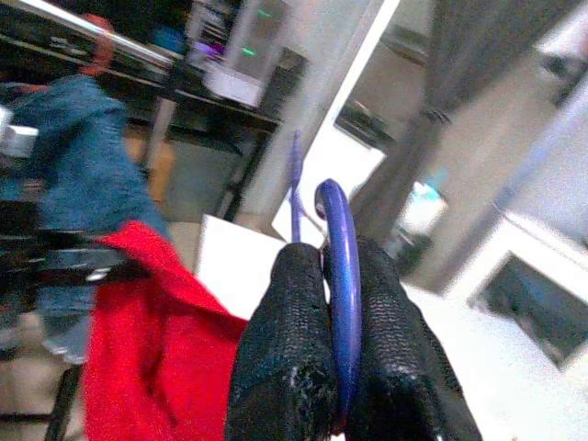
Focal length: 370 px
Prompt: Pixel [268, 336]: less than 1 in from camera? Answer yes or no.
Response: No.

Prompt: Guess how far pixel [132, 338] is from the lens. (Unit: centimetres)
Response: About 24.8 cm.

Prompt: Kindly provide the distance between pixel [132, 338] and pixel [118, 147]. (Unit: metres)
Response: Straight line: 0.316 m.

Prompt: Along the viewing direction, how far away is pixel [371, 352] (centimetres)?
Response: Close to 6.1 cm.

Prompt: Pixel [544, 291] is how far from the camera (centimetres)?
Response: Around 93.0 cm.

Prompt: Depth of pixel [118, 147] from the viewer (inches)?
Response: It's about 19.1 in away.

